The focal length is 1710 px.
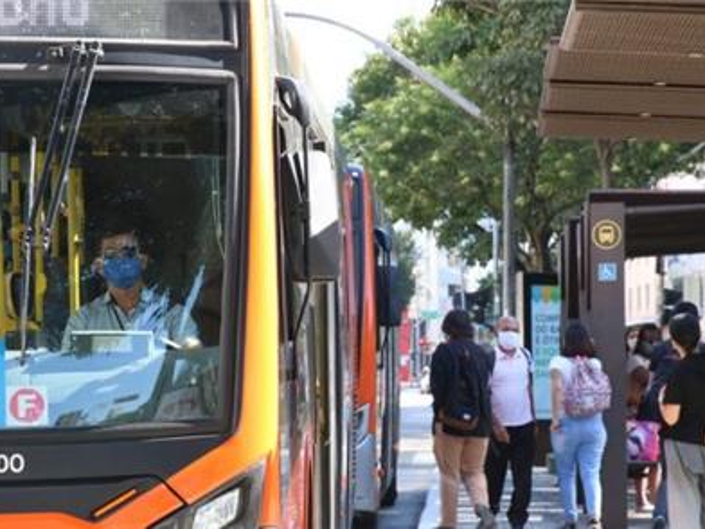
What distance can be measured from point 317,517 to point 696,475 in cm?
401

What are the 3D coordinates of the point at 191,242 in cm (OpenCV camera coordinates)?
(-56, -8, 590)

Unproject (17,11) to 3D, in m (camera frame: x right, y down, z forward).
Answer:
(-1.17, -0.88, 5.94)

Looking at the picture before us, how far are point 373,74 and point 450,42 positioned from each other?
24964 mm

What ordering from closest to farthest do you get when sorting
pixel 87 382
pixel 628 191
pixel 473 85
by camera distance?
pixel 87 382, pixel 628 191, pixel 473 85

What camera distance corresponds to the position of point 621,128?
43.3 feet

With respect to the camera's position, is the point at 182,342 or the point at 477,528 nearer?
the point at 182,342

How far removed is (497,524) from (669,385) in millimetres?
4664

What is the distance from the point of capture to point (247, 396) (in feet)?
18.9

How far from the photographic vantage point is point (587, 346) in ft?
42.5

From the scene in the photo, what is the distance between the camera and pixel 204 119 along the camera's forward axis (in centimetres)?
594

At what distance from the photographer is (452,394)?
13.1 metres

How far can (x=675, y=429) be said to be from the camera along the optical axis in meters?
11.1

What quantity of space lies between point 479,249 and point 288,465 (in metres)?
46.8

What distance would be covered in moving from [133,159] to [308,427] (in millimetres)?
2091

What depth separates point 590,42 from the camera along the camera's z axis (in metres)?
9.25

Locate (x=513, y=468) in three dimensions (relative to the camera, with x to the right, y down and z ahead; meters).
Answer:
(1.31, 1.67, 14.09)

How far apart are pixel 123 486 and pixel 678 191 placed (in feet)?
26.4

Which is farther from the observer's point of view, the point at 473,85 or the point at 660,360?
the point at 473,85

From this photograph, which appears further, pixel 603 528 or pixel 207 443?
pixel 603 528

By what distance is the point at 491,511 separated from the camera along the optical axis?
46.3ft

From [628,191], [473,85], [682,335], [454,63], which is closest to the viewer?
[682,335]

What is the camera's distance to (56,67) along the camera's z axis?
19.2 ft
